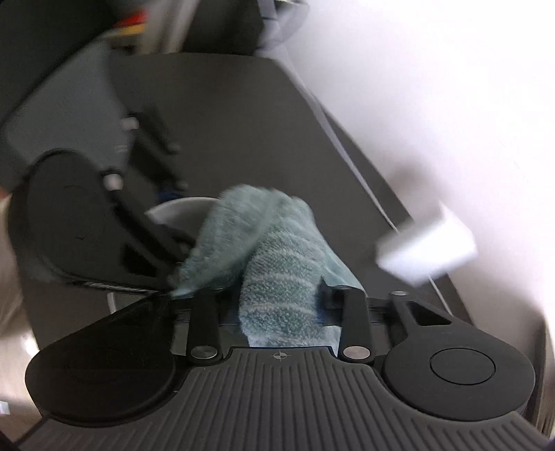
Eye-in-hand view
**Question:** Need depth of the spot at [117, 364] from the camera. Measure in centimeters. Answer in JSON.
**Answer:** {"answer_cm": 5.0}

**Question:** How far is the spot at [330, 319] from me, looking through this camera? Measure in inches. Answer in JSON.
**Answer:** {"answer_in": 3.8}

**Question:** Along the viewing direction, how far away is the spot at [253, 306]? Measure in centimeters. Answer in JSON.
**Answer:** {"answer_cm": 9.3}

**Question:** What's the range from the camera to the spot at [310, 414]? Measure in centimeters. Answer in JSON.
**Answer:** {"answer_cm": 4.3}

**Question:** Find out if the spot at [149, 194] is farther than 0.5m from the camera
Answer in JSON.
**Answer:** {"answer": false}

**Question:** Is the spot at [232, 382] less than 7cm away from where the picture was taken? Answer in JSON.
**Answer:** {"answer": true}

